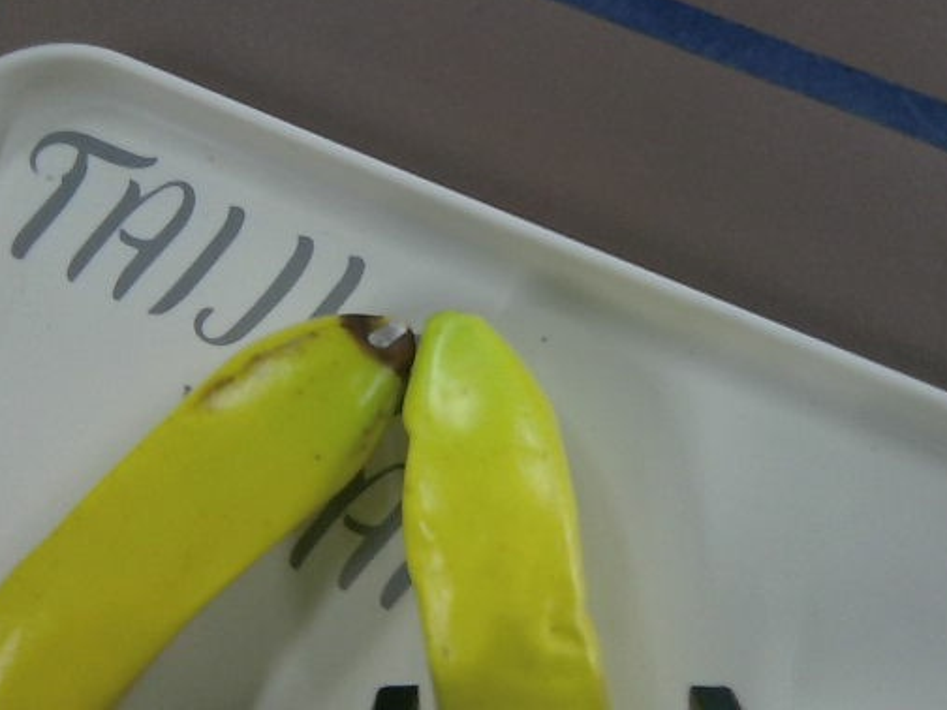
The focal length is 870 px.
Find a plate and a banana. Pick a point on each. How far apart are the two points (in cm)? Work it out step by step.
Plate: at (822, 532), depth ≈ 17.7 cm
Banana: at (258, 447), depth ≈ 15.7 cm
Offset in the image plane ≈ 11.1 cm
Depth offset = 17.7 − 15.7 = 2.0 cm
Straight-line distance = √(offset in the image plane² + depth offset²) = √(11.1² + 2.0²) = 11.3 cm
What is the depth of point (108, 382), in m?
0.187
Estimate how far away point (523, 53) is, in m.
0.192
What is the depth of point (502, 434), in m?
0.158
